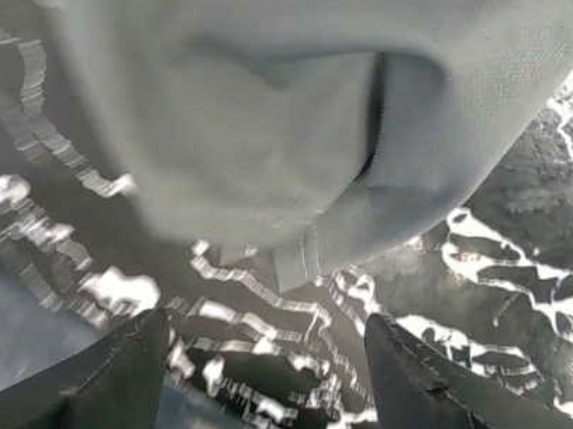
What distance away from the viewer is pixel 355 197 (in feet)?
0.77

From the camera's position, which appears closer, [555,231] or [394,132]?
[394,132]

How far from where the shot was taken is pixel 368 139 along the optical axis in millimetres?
223

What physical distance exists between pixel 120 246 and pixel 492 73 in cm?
18.2

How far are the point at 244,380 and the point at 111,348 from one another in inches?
7.56

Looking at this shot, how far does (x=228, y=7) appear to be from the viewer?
207 mm

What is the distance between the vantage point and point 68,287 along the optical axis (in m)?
0.28

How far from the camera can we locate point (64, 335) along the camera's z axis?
290 millimetres

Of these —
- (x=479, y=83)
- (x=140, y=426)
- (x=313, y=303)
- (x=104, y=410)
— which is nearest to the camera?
(x=104, y=410)

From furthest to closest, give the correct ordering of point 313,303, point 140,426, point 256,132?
point 313,303, point 256,132, point 140,426

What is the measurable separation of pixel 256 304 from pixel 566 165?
15.2cm

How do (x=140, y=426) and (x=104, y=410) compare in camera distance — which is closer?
(x=104, y=410)

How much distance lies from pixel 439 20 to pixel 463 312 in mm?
134

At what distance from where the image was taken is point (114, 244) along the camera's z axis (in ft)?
0.88

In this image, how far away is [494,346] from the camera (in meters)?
0.27

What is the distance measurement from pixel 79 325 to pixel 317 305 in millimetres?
129

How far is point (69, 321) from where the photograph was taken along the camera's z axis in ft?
0.95

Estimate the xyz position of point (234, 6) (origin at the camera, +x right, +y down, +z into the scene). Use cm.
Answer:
(-1.9, -7.6, 20.7)

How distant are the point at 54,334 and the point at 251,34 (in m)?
0.19

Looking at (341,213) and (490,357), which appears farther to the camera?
(490,357)

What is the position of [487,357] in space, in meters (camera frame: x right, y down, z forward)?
(0.100, 0.071, 0.268)

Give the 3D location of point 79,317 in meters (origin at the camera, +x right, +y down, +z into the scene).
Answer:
(-0.111, 0.055, 0.288)

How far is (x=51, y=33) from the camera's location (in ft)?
0.77
